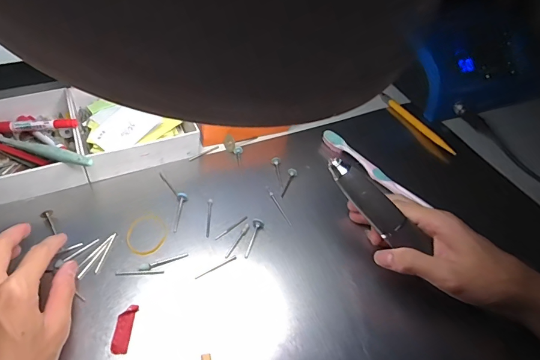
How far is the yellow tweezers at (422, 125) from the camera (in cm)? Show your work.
Edge pixels: (380, 95), (456, 154)
True size parallel to the image plane ≈ 13.0 cm
Size in the image = √((456 - 380)² + (154 - 95)²) = 96 px
Focal length ≈ 370 px
Distance from the camera = focal length × true size / size in the image = 370 × 13.0 / 96 = 50.1 cm
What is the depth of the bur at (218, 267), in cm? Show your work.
Edge pixels: (194, 278), (236, 256)
True size parallel to the image plane ≈ 4.4 cm
Size in the image = √((236 - 194)² + (278 - 256)²) = 47 px
Distance from the camera = focal length × true size / size in the image = 370 × 4.4 / 47 = 34.6 cm
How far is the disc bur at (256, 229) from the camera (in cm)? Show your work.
Edge pixels: (256, 218), (246, 258)
True size parallel to the image plane ≈ 4.1 cm
Size in the image = √((256 - 246)² + (258 - 218)²) = 41 px
Distance from the camera = focal length × true size / size in the image = 370 × 4.1 / 41 = 37.0 cm
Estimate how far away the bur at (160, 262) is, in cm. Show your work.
Edge pixels: (138, 269), (188, 255)
True size parallel to the image plane ≈ 4.9 cm
Size in the image = √((188 - 138)² + (269 - 255)²) = 52 px
Distance from the camera = focal length × true size / size in the image = 370 × 4.9 / 52 = 34.9 cm
